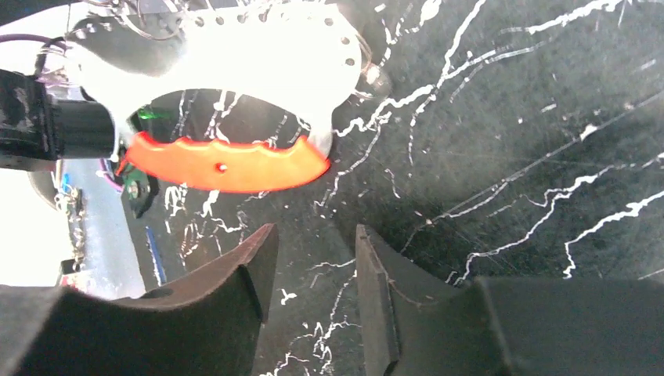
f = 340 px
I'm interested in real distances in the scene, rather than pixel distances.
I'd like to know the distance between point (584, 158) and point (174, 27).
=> Estimated: 16.2 cm.
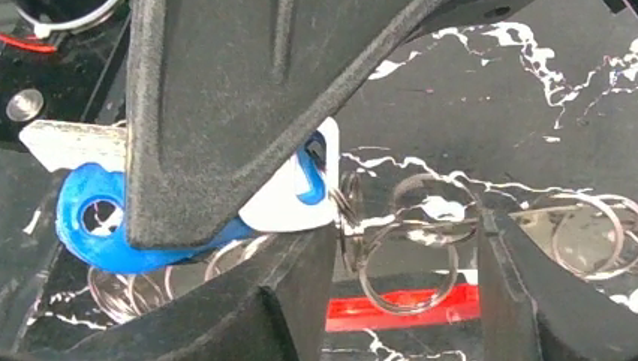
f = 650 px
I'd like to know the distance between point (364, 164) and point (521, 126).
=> Estimated: 8.0 cm.
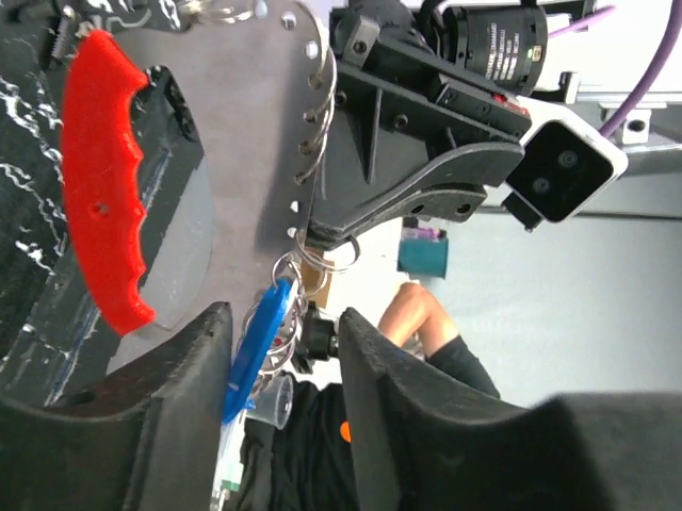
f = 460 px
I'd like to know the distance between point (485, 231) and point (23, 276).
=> Estimated: 298.5 cm.
